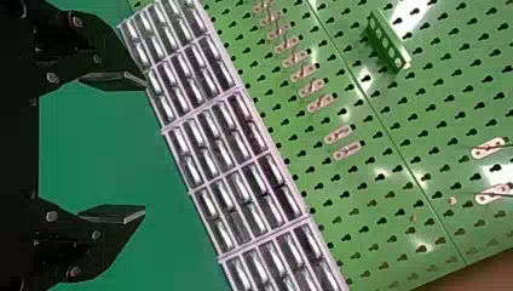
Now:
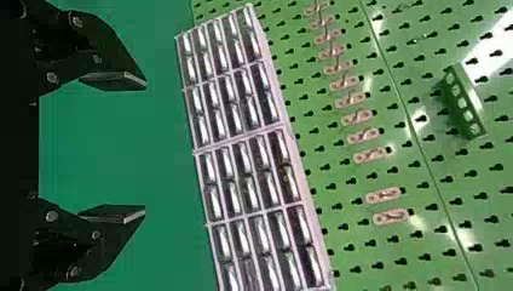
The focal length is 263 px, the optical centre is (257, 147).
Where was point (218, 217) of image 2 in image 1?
[198, 183]
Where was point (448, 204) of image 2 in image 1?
[389, 129]
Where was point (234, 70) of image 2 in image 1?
[184, 48]
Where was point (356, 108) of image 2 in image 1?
[301, 65]
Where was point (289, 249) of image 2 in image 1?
[267, 192]
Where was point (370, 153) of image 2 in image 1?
[320, 101]
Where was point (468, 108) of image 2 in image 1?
[390, 46]
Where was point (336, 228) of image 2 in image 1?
[305, 172]
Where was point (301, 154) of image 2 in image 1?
[262, 115]
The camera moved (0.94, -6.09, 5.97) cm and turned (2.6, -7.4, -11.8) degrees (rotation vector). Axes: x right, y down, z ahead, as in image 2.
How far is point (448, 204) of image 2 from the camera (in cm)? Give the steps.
In image 1: (389, 129)
Lens distortion: small
Without the rotation = (389, 129) rotated by (-2.6, 7.4, 11.8) degrees = (434, 173)
Parallax in y = 173 - 204 = -31 px
Pixels from centre = 173 - 147 = 26 px
Depth = (focal length × move down - pixels from centre × move ahead) / parallax = (263 × (-6.09) - 26 × 5.97) / (-31) = (-1601.67 - 155.22) / (-31) = -1756.89 / (-31) = 56.7 cm
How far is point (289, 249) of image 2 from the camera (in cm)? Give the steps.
In image 1: (267, 192)
Lens distortion: small
Without the rotation = (267, 192) rotated by (-2.6, 7.4, 11.8) degrees = (290, 210)
Parallax in y = 210 - 249 = -39 px
Pixels from centre = 210 - 147 = 63 px
Depth = (focal length × move down - pixels from centre × move ahead) / parallax = (263 × (-6.09) - 63 × 5.97) / (-39) = (-1601.67 - 376.11) / (-39) = -1977.78 / (-39) = 50.7 cm
